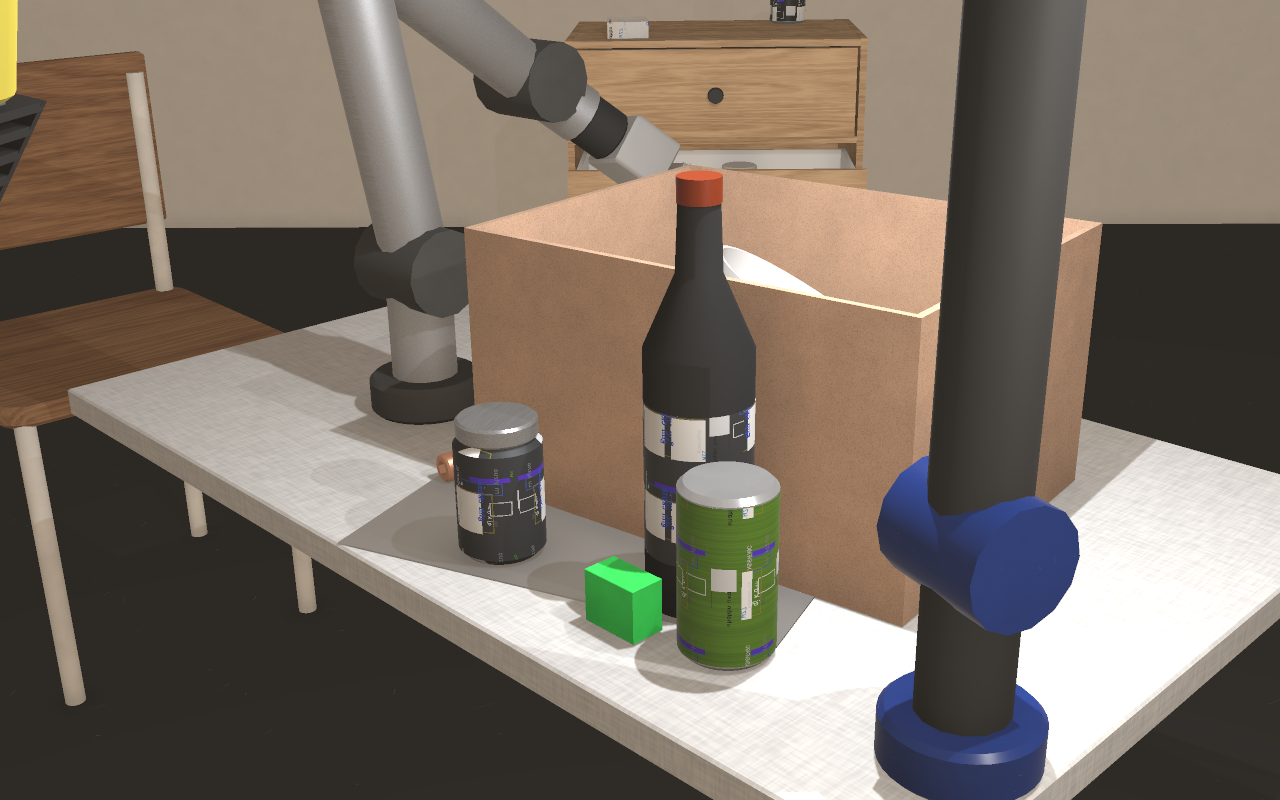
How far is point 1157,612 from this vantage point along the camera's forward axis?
3.150 feet

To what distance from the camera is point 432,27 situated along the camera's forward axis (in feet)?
4.16

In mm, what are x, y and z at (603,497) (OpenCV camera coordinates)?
(-29, 76, 1088)

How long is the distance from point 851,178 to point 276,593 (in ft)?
3.81

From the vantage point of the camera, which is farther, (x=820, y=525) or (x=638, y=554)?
(x=638, y=554)

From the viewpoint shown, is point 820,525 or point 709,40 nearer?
point 820,525

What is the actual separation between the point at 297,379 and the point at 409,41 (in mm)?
3219

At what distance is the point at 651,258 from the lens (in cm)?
129.1

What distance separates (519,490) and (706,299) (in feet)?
0.73

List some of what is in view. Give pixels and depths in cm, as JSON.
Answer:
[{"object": "bottle", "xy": [693, 373], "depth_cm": 89.1}, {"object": "jar", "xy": [499, 483], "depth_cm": 100.5}]

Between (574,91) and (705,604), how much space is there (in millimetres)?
734

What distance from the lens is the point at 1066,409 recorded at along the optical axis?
3.641 ft

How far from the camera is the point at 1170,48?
4.34 m

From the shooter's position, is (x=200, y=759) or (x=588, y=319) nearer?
(x=588, y=319)

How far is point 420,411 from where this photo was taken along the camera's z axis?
1.29 m

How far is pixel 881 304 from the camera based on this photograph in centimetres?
122.3

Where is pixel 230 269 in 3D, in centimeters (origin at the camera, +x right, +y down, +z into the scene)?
(-123.0, -39.2, 417.2)

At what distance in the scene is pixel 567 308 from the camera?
1052mm
